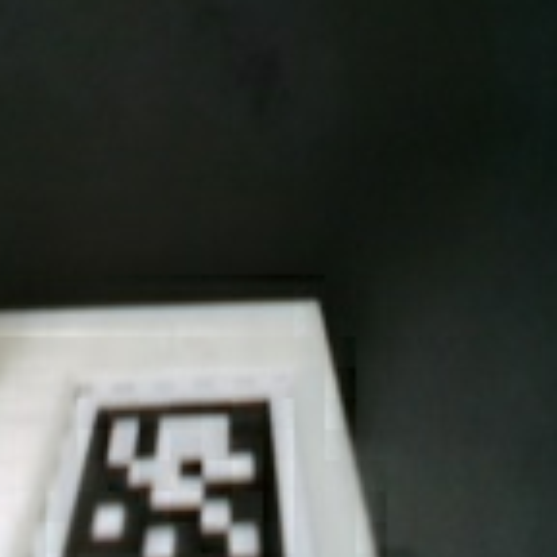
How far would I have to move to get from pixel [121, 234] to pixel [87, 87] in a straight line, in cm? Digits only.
1.3
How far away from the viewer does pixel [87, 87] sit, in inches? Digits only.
3.4
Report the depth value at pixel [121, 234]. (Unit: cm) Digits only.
9.0
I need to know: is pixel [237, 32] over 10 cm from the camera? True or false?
false
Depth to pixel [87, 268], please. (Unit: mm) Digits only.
90
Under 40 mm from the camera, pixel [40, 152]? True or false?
false
